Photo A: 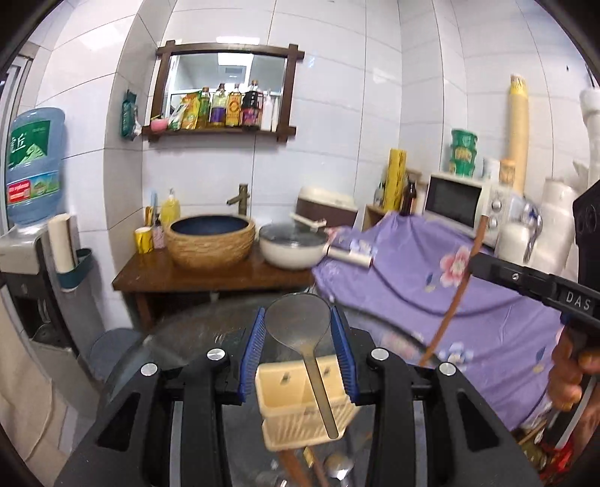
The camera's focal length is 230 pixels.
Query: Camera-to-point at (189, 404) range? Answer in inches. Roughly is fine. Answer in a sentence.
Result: The point at (189, 404) sits about 2 in away.
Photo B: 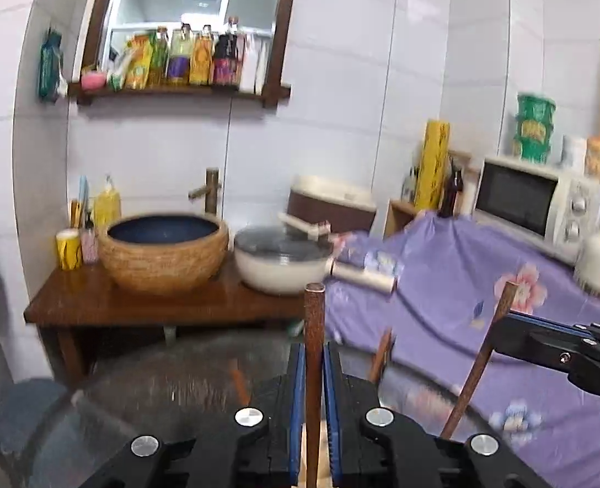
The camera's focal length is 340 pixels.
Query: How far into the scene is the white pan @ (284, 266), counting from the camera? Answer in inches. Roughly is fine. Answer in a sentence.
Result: I'd estimate 34 in.
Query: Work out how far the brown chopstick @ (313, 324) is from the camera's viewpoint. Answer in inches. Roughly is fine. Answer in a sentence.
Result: It's roughly 5 in from the lens.
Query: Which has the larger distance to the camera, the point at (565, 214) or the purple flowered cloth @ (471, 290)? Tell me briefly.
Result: The purple flowered cloth @ (471, 290).
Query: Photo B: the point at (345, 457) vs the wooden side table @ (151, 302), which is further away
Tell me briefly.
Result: The wooden side table @ (151, 302).
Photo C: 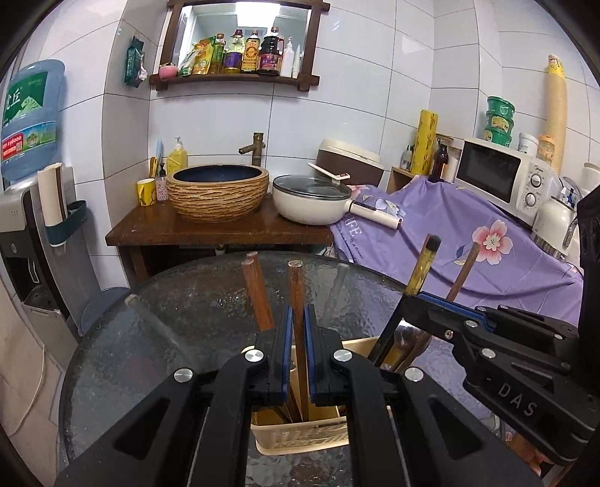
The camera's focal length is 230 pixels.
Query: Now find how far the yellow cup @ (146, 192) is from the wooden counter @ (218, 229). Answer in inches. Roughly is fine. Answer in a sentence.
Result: That's roughly 17 in.
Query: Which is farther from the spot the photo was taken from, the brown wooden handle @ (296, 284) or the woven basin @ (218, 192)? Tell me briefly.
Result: Looks like the woven basin.
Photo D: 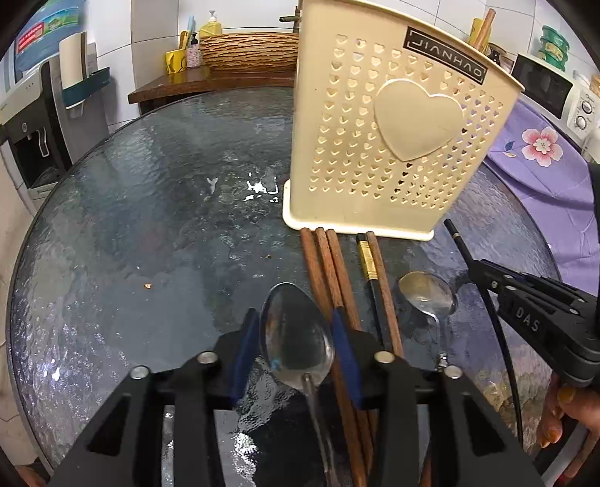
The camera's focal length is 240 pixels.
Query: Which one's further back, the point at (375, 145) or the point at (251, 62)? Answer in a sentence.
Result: The point at (251, 62) is further away.
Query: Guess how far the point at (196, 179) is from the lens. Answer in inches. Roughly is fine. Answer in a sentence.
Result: The depth is 8 in.
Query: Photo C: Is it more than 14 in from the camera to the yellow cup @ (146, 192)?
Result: Yes.
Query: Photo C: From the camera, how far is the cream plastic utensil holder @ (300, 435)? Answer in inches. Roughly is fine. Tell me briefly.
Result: 6 in or so.
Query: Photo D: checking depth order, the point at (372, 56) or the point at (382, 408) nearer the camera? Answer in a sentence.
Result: The point at (382, 408) is nearer.
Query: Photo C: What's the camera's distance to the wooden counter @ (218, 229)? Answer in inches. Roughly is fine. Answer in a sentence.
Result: I'd estimate 27 in.
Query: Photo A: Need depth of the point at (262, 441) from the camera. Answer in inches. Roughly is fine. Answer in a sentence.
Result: The point at (262, 441) sits about 11 in away.
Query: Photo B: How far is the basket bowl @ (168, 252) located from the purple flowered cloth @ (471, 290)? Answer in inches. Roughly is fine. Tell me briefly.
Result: Just about 33 in.
